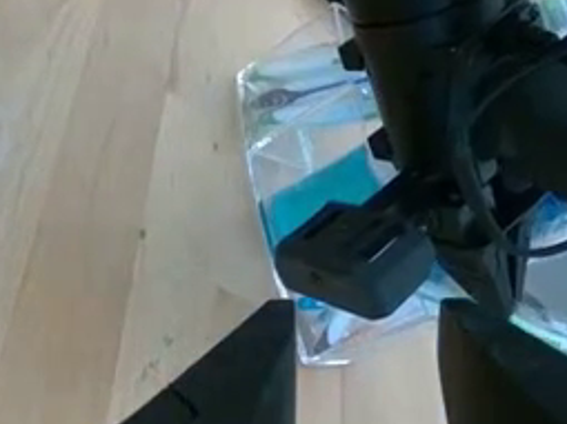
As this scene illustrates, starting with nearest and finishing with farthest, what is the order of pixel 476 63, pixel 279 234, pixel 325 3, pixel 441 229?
pixel 476 63 < pixel 441 229 < pixel 279 234 < pixel 325 3

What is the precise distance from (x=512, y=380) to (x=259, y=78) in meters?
0.37

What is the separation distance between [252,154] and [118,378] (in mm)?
167

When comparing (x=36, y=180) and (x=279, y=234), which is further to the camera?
(x=279, y=234)

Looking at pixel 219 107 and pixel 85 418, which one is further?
pixel 219 107

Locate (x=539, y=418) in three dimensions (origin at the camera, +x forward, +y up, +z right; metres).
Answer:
(0.071, -0.020, 0.025)

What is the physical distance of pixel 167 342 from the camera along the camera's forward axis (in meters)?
0.31

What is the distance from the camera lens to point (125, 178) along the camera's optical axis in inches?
13.00

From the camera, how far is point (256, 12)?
1.593ft

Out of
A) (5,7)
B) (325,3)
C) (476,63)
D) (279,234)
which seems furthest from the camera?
(325,3)

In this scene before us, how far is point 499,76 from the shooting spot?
24.6cm

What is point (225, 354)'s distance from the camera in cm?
8.4

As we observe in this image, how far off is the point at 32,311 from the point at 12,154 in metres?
0.07

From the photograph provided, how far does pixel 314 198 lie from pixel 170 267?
9.1 centimetres

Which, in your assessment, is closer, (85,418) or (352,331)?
(85,418)

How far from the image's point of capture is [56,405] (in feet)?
0.85

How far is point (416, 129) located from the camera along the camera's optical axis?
26.3 centimetres

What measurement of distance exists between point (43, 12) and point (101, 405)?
0.597 ft

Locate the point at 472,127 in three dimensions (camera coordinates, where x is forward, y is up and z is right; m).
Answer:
(0.256, 0.030, 0.068)

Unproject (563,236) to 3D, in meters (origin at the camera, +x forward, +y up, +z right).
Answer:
(0.293, -0.010, 0.115)

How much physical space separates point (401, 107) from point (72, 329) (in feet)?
0.49

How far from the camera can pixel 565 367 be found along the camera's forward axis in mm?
79

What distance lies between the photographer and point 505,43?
9.83 inches
